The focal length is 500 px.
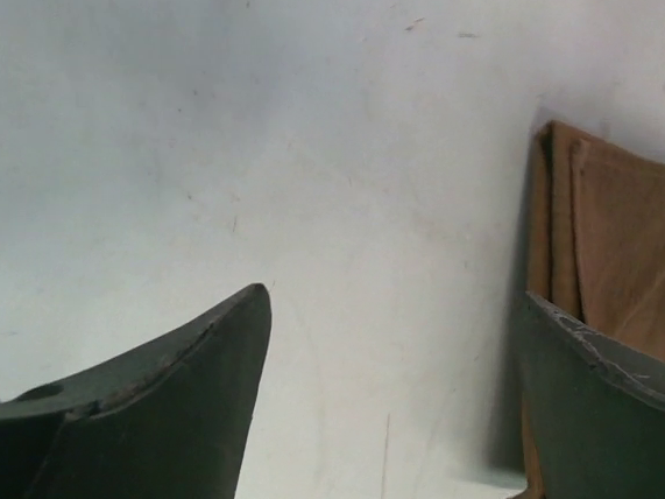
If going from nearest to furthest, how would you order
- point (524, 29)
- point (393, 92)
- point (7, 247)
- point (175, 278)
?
point (7, 247), point (175, 278), point (393, 92), point (524, 29)

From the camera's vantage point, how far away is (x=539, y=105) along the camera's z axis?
25.3cm

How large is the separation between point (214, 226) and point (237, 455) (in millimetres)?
88

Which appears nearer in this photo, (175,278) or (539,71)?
(175,278)

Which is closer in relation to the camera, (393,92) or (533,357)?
(533,357)

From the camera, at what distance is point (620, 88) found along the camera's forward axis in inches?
11.07

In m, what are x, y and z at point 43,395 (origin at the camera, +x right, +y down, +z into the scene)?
(-0.042, 0.022, 0.079)

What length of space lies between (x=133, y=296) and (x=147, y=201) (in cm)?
3.4

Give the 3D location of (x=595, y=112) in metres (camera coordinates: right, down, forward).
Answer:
(0.154, -0.080, 0.275)

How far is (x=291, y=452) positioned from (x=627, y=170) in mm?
250

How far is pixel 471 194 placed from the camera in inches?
9.59

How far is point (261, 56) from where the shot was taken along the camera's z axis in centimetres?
18.4

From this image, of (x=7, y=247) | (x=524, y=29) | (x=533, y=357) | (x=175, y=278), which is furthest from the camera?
(x=524, y=29)

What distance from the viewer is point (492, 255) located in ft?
0.852

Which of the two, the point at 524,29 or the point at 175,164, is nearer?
the point at 175,164

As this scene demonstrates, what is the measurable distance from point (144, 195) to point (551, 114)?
0.207 meters

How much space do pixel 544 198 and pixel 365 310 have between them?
4.77 inches

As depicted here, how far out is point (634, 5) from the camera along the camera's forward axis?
0.891 feet

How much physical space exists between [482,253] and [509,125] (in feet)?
0.221

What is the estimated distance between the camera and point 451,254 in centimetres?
24.6

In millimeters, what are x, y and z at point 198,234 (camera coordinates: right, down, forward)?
(-48, -5, 188)

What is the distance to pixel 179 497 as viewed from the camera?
0.311 ft

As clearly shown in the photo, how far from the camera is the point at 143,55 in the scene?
0.550ft
